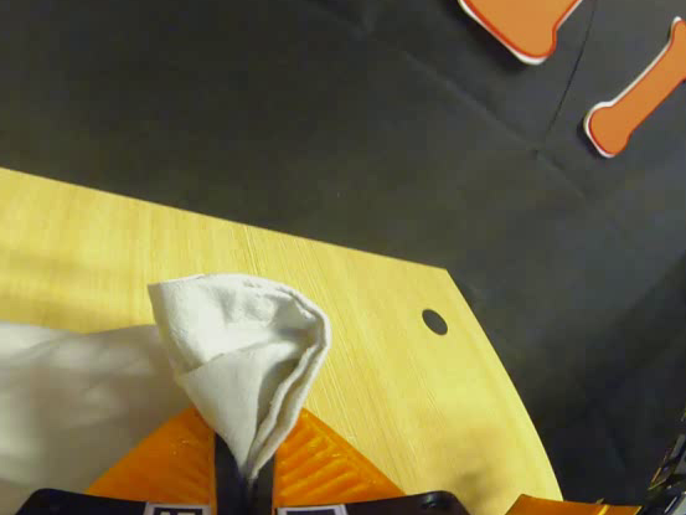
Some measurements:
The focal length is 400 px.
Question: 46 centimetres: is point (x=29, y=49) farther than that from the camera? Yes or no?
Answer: no

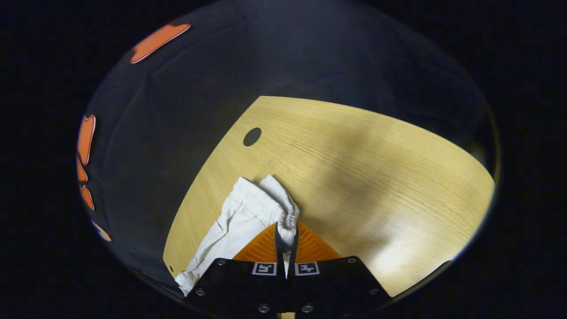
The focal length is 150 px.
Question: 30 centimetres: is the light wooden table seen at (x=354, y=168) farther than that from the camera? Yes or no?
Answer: no

